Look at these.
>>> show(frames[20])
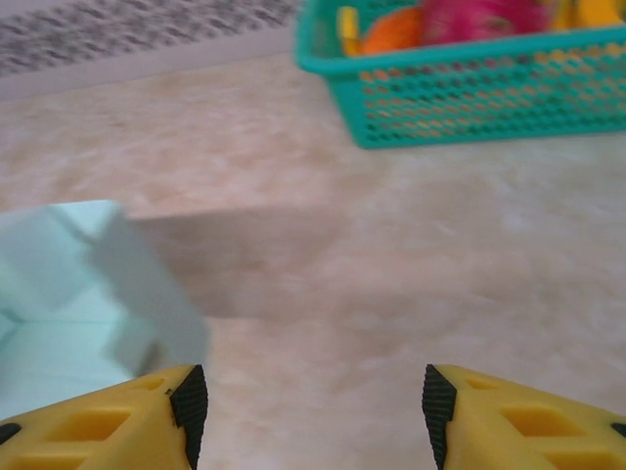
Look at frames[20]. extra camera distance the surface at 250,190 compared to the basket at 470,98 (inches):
2.7
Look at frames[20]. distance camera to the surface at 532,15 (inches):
12.1
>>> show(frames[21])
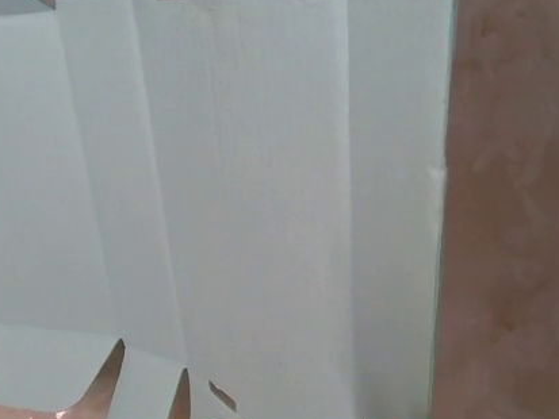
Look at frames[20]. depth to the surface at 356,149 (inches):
14.4
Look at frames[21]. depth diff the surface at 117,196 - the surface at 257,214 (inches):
2.4
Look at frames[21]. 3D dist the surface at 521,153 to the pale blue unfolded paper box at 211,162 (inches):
7.3
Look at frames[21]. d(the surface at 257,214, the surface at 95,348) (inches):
5.3
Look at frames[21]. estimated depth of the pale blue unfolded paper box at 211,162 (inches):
6.3
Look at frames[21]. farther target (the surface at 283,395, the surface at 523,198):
surface at 523,198
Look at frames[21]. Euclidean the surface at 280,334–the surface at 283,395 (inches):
0.8
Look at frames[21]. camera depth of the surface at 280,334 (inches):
5.9
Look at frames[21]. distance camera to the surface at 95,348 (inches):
9.4
